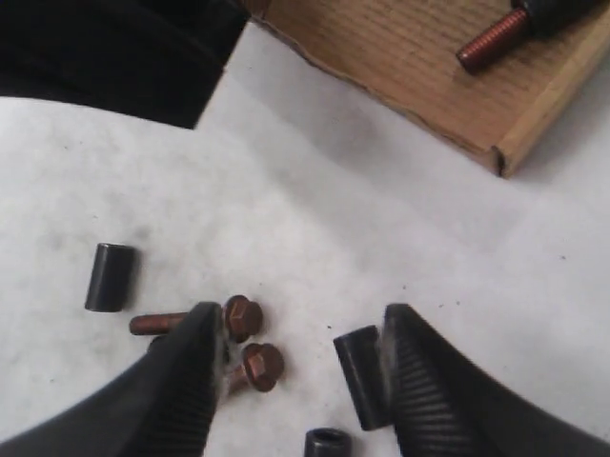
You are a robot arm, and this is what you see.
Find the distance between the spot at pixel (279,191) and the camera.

22.1 cm

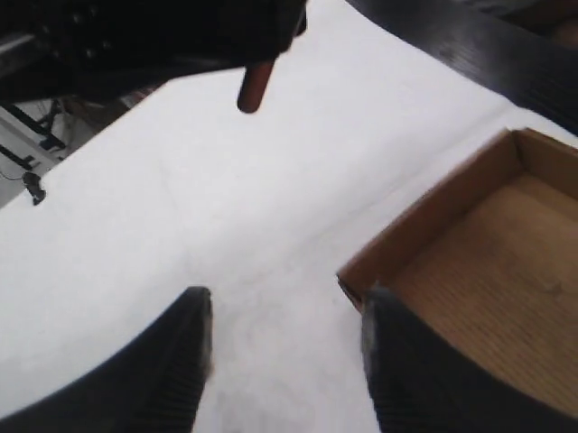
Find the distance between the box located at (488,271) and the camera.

28.9 cm

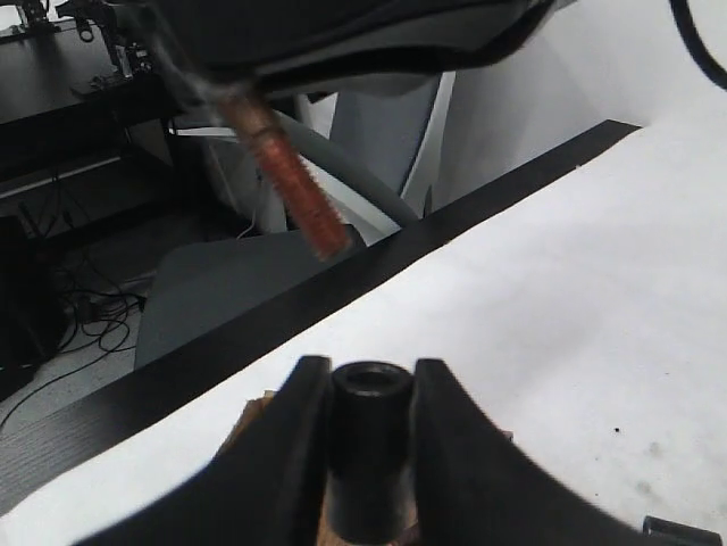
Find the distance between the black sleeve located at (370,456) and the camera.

10.5 cm

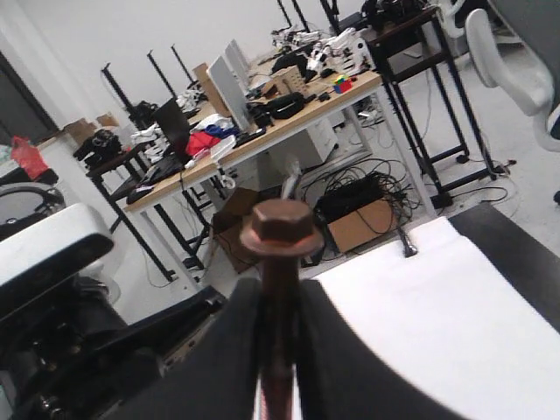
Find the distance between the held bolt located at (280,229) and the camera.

10.1 cm

